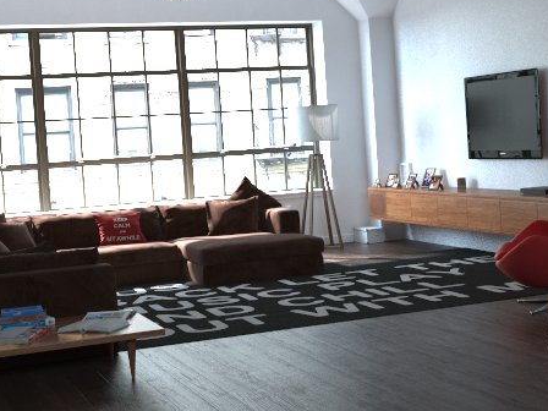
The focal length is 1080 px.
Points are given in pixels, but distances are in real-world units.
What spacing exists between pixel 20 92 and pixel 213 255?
339cm

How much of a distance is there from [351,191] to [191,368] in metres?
6.53

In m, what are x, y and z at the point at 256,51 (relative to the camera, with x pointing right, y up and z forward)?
(-0.20, 1.76, 12.46)

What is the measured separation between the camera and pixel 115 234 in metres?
10.4

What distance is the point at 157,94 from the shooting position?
39.6 feet

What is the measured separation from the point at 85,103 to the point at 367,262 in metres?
3.62

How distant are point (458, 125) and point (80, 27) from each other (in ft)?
13.6

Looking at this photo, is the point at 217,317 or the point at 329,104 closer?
the point at 217,317

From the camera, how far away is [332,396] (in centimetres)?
531

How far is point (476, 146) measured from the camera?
34.7 feet

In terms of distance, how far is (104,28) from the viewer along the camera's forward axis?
11.8 meters

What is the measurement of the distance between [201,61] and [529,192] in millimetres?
4441

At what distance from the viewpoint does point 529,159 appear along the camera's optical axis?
9.83 m

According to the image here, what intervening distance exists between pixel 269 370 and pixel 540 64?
4.76 metres

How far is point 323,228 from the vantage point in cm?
1241

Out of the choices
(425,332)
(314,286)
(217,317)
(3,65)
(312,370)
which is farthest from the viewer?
(3,65)

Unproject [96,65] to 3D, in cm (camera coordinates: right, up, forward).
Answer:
(-191, 152, 1187)

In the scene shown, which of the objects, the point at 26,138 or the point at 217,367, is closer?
the point at 217,367

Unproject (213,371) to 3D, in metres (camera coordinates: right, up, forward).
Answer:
(-0.33, -0.92, 6.11)

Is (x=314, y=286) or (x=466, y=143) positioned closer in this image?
(x=314, y=286)

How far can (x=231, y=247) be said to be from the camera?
9.59 m

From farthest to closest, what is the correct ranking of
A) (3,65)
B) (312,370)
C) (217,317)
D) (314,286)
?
(3,65), (314,286), (217,317), (312,370)

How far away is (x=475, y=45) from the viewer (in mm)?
10566
